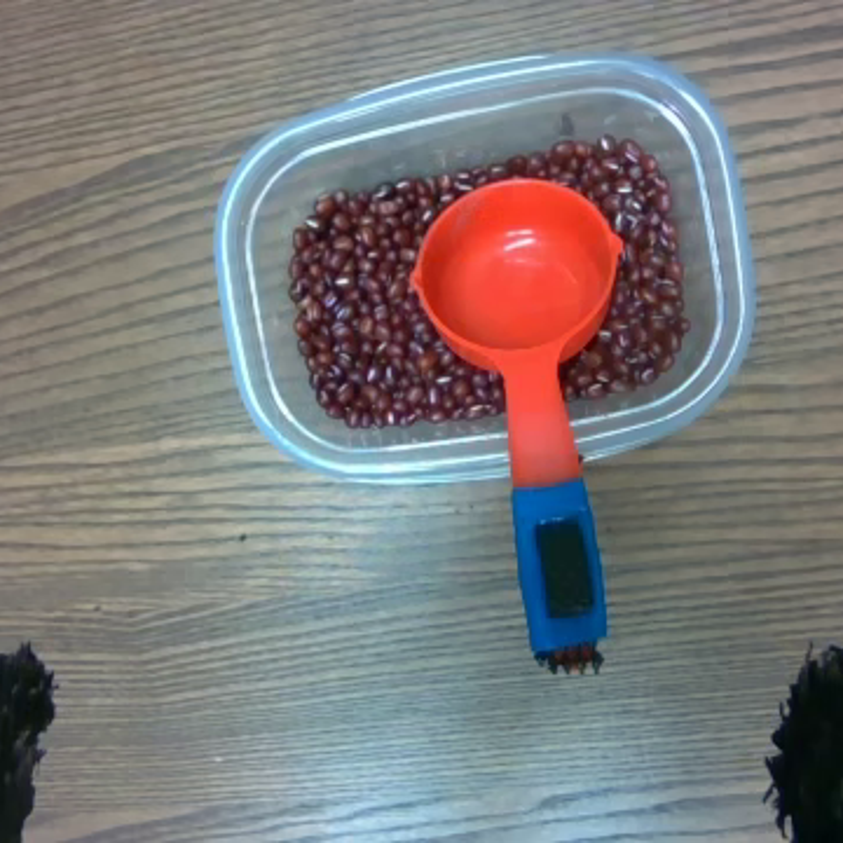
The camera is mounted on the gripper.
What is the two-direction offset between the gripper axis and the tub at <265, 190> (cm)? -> left: 5.0, up: 3.7
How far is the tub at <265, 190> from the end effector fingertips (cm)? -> 18.5
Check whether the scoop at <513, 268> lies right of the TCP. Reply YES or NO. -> YES
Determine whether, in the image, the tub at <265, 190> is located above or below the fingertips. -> above
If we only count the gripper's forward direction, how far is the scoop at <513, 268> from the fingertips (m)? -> 0.192
